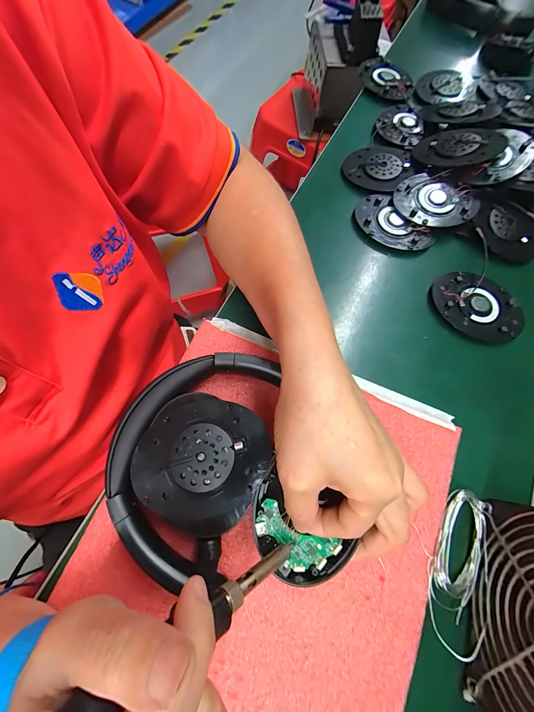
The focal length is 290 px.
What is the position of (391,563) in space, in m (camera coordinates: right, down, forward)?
(0.087, 0.146, 0.201)

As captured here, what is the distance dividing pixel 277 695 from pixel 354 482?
0.152 meters

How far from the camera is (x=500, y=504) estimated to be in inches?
8.32

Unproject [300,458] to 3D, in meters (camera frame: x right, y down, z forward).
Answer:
(0.018, 0.054, 0.149)

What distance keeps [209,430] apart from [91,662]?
109 millimetres

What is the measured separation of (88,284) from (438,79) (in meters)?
0.496

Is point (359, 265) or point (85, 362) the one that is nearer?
point (85, 362)

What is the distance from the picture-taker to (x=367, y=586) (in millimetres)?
196

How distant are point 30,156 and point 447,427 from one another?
1.062 feet

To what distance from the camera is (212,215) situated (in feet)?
0.806

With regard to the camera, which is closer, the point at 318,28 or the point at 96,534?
the point at 96,534

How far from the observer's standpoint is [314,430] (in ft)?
0.485

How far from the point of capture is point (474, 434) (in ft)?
0.787

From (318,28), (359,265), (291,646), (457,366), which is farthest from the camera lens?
(318,28)

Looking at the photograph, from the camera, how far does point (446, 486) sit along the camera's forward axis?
0.717 ft

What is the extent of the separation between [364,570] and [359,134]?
1.447 ft

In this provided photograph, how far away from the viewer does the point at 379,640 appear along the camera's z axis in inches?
7.32

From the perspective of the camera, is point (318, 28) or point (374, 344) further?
point (318, 28)

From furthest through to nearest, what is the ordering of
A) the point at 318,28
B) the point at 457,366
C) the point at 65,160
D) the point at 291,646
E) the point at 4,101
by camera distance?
the point at 318,28, the point at 457,366, the point at 291,646, the point at 65,160, the point at 4,101

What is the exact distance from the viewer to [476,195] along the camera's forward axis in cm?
29.9

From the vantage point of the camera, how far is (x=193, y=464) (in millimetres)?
179

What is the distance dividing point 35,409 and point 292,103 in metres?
0.930

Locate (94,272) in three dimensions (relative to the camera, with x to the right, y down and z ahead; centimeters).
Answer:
(-11.3, -5.5, 18.8)
